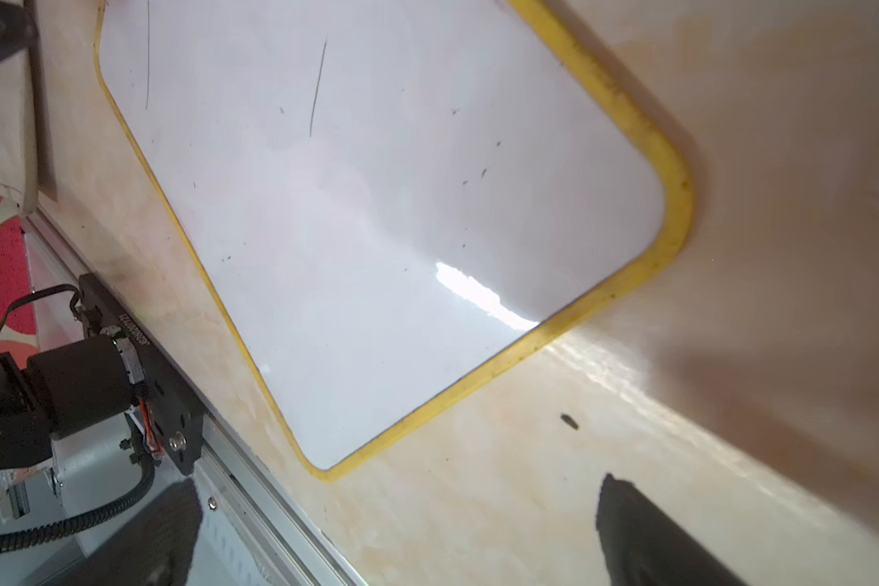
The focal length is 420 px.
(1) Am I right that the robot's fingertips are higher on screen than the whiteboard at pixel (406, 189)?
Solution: No.
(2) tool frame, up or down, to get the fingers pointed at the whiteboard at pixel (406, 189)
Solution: The gripper should go up.
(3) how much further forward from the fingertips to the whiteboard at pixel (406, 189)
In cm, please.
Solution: 8.7 centimetres in the pointing direction.
